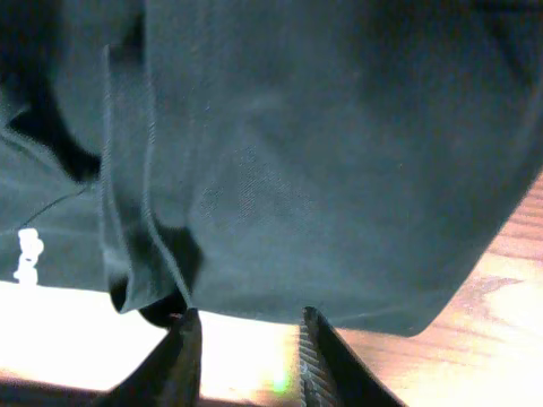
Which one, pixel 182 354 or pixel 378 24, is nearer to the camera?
pixel 182 354

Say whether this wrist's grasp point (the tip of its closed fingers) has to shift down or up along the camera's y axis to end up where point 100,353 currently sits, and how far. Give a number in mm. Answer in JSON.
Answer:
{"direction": "down", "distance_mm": 79}

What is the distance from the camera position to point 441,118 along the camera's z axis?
0.151 m

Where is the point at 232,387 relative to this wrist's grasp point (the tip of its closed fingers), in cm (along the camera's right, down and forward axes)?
(-2.7, 11.7, 20.5)

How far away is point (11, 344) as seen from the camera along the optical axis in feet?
0.857

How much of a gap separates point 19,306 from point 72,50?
7.47 inches

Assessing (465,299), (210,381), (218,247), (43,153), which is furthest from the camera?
(210,381)

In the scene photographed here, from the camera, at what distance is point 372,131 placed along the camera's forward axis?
0.152 meters

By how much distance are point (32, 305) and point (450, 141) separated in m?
0.265

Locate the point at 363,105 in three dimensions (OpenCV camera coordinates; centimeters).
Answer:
(3.6, -3.9, 14.7)

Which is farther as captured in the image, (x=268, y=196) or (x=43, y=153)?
(x=268, y=196)

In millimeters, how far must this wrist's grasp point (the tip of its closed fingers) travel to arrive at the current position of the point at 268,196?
77

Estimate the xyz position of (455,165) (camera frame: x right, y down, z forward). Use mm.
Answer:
(79, -16, 161)

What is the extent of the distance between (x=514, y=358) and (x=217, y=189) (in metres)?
0.269

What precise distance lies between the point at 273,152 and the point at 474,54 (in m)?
0.085

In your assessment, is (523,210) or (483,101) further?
(523,210)

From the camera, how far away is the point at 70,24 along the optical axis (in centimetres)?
13.0

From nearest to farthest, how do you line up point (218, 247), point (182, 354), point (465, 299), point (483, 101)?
point (182, 354) < point (483, 101) < point (218, 247) < point (465, 299)

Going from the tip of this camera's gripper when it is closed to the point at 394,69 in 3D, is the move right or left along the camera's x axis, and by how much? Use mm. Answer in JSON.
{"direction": "right", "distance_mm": 52}

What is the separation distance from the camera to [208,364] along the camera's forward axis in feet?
0.919

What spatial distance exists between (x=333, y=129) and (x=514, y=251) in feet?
0.474

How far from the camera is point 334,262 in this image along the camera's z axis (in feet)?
0.601

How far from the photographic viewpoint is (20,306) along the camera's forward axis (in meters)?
0.237

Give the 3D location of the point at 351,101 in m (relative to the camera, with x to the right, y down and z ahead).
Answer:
(0.031, -0.040, 0.146)

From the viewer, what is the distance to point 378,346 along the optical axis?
27.1 centimetres

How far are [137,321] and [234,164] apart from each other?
0.506 feet

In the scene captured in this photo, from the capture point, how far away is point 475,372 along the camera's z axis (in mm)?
294
